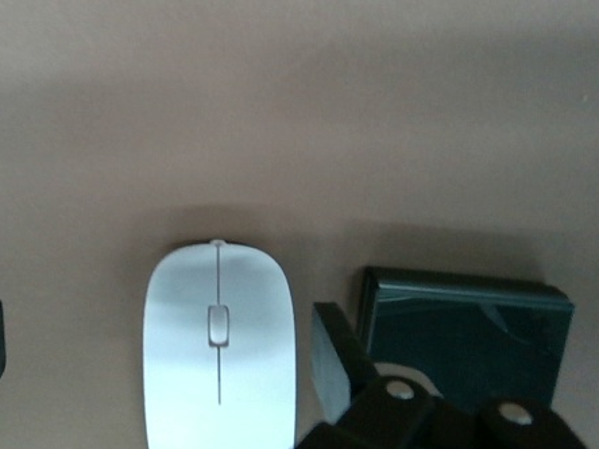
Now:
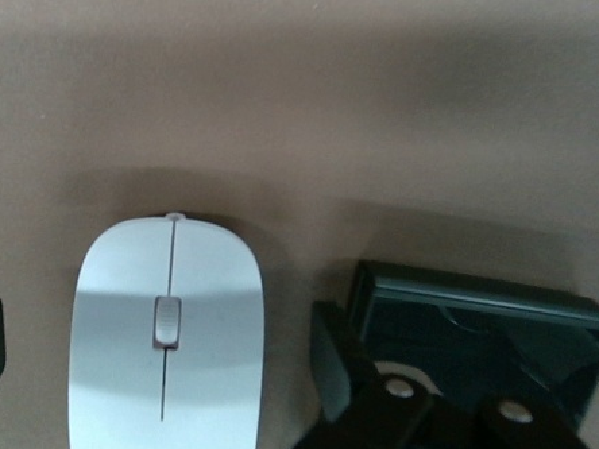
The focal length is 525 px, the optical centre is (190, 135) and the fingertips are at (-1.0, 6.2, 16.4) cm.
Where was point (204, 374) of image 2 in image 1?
[249, 365]
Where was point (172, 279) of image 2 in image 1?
[219, 292]
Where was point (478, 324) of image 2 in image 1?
[463, 312]
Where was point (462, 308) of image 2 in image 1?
[449, 300]
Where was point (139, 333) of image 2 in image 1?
[197, 336]
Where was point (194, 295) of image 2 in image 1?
[238, 304]
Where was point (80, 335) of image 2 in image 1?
[151, 340]
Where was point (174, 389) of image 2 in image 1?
[227, 378]
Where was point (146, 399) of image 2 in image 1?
[206, 387]
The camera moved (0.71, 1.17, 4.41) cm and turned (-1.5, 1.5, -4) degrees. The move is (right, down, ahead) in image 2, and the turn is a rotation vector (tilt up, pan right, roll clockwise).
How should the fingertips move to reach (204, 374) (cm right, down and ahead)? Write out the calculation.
Same point in image 1: (249, 365)
Lens distortion: small
Without the rotation = (249, 365) rotated by (1.5, -1.5, 4) degrees = (219, 351)
Shift in y = 351 - 374 = -23 px
Pixels from centre = 351 - 135 = 216 px
Depth = (focal length × move down - pixels from centre × move ahead) / shift = (525 × 1.17 - 216 × 4.41) / (-23) = (614.25 - 952.56) / (-23) = -338.31 / (-23) = 14.7 cm
Right of the camera = (x - centre x) × depth / focal length = (204 - 190) × 14.7 / 525 = 0.4 cm
Down from the camera = (y - centre y) × depth / focal length = (374 - 135) × 14.7 / 525 = 6.7 cm
From the fingertips = (right, down, depth) - fingertips = (0.4, 6.7, 14.7) - (-1.0, 6.2, 16.4) = (1.4, 0.5, -1.7) cm
Between the fingers? yes
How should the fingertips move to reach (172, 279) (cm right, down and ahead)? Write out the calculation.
Same point in image 1: (219, 292)
Lens distortion: small
Without the rotation = (219, 292) rotated by (1.5, -1.5, 4) degrees = (195, 278)
Shift in x = 195 - 172 = 23 px
Pixels from centre = 195 - 190 = 5 px
Depth = (focal length × move right - pixels from centre × move ahead) / shift = (525 × 0.71 - 5 × 4.41) / 23 = (372.75 - 22.05) / 23 = 350.7 / 23 = 15.2 cm
Right of the camera = (x - centre x) × depth / focal length = (172 - 190) × 15.2 / 525 = -0.5 cm
Down from the camera = (y - centre y) × depth / focal length = (279 - 135) × 15.2 / 525 = 4.2 cm
From the fingertips = (right, down, depth) - fingertips = (-0.5, 4.2, 15.2) - (-1.0, 6.2, 16.4) = (0.5, -2.0, -1.2) cm
Between the fingers? no
